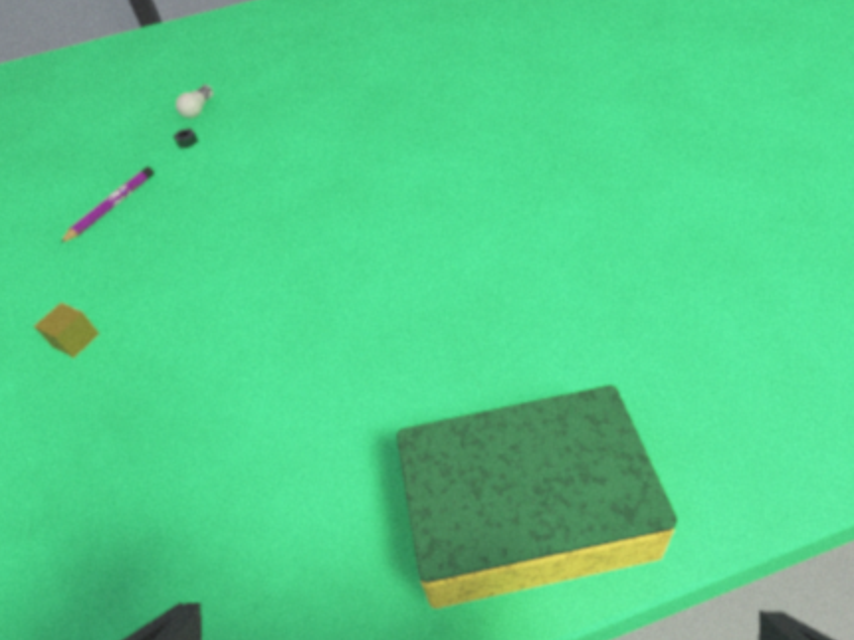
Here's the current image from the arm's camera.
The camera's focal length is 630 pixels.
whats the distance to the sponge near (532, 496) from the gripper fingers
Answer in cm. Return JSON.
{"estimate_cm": 12.1}
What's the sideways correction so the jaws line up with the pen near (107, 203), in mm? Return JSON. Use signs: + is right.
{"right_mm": -237}
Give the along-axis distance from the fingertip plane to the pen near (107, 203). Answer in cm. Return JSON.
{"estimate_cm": 33.0}
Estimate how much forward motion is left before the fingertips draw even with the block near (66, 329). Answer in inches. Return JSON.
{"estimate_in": 9.0}
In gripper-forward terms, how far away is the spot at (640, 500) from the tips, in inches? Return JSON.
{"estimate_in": 4.4}
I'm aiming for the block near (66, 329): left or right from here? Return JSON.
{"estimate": "left"}
